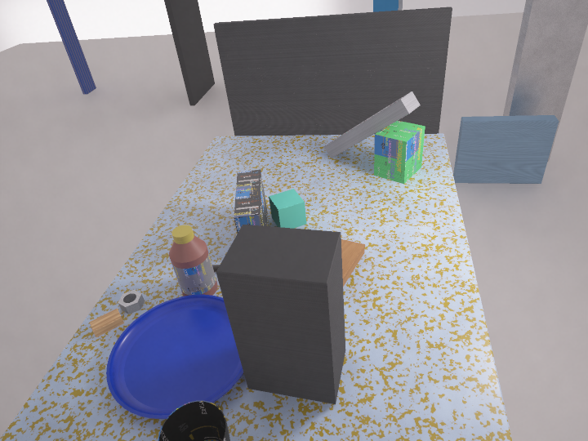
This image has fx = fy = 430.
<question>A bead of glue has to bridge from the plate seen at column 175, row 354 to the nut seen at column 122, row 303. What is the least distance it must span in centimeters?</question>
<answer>2.9 centimetres.</answer>
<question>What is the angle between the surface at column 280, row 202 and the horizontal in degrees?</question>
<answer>0 degrees.</answer>
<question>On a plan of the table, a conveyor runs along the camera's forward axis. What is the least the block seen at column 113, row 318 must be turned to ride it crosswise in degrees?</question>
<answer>35 degrees.</answer>
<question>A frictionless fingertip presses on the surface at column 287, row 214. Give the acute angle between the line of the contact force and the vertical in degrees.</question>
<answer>90 degrees.</answer>
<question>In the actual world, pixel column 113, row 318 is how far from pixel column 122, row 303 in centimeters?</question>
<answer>2.9 centimetres.</answer>
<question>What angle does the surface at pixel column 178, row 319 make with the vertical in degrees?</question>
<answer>90 degrees.</answer>
